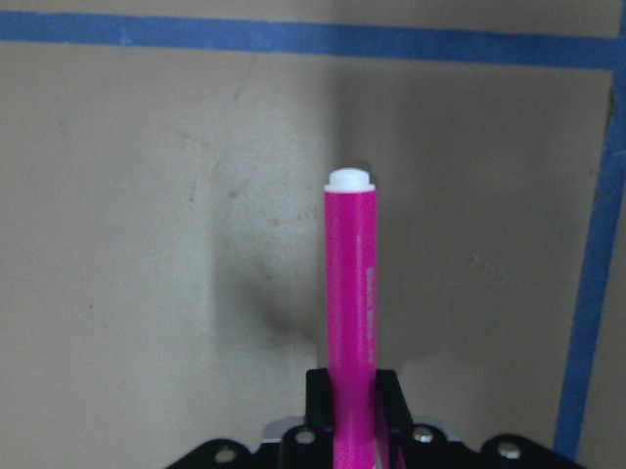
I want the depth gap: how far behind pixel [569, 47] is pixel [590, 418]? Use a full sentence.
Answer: Relative to pixel [569, 47], pixel [590, 418] is further back by 1.0 in.
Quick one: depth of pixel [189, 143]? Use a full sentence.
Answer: From the viewpoint of this photo, pixel [189, 143] is 6.1 in away.
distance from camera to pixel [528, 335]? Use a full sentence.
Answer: The picture puts pixel [528, 335] at a depth of 6.5 in.
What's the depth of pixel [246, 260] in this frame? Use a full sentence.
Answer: The camera is separated from pixel [246, 260] by 6.4 in.
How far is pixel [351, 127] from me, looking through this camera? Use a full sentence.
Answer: From the viewpoint of this photo, pixel [351, 127] is 6.0 in away.
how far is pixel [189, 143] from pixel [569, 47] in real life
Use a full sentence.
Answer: Pixel [189, 143] lies at a distance from pixel [569, 47] of about 5.1 in.
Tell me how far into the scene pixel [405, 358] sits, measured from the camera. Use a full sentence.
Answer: The depth of pixel [405, 358] is 6.6 in.
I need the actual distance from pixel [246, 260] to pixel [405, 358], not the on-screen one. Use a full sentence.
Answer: The direct distance between pixel [246, 260] and pixel [405, 358] works out to 2.7 in.
